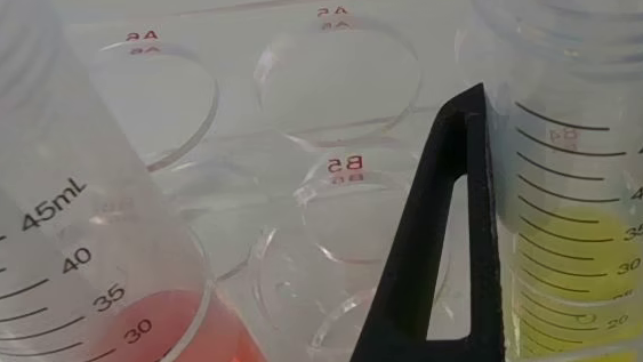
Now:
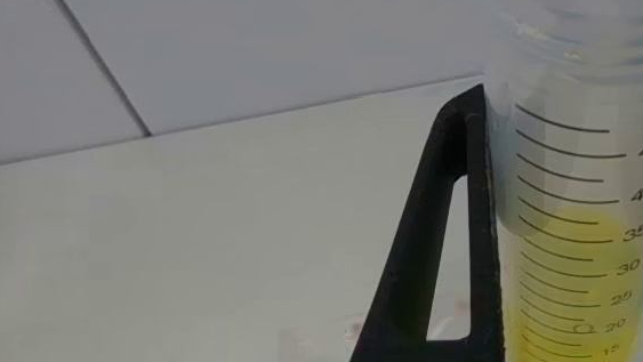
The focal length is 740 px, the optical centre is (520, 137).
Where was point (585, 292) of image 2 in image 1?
moved
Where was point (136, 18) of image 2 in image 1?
out of view
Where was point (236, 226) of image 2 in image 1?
out of view
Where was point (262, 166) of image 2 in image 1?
out of view
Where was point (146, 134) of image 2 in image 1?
out of view
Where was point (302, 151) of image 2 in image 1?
out of view
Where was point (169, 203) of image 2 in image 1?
out of view
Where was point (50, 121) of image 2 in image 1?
out of view
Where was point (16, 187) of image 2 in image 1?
out of view
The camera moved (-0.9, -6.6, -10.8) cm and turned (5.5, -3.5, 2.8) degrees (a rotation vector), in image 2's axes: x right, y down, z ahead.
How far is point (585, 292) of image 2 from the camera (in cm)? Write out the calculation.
Same point in image 1: it moved, so can't triangulate
Depth by eye ≈ 12.3 cm
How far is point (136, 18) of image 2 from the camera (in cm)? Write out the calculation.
Same point in image 1: out of view, so can't triangulate
Depth by eye ≈ 35.5 cm
